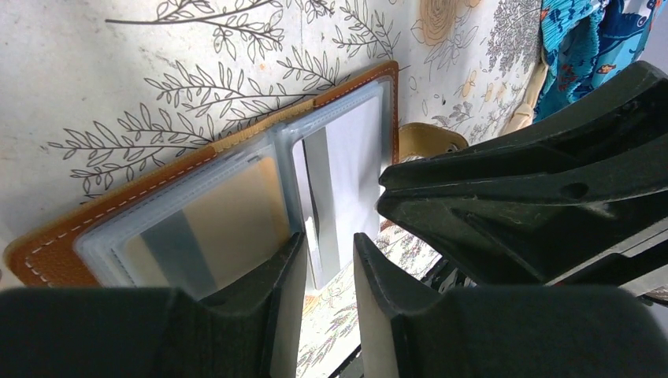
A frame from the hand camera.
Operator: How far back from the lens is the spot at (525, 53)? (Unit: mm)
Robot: 306 mm
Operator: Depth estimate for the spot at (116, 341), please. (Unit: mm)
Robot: 30 mm
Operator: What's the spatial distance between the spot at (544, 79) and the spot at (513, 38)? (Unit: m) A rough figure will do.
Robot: 0.09 m
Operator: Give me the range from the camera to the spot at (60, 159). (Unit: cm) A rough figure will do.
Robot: 8 cm
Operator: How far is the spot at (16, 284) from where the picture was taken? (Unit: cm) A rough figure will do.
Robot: 9 cm
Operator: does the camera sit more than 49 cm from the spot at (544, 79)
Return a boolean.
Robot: False
